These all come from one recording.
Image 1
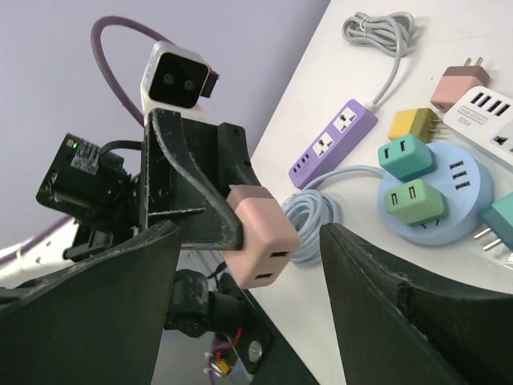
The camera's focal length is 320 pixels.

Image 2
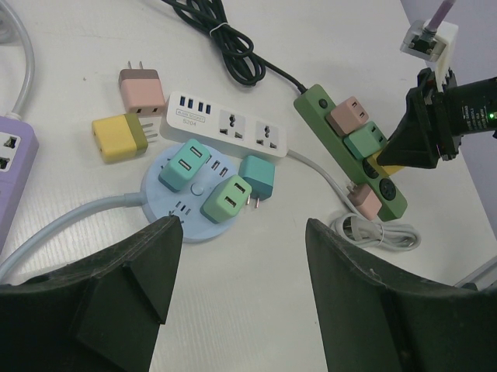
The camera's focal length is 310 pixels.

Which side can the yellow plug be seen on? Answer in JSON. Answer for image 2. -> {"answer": "left"}
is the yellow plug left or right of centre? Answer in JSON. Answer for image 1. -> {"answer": "right"}
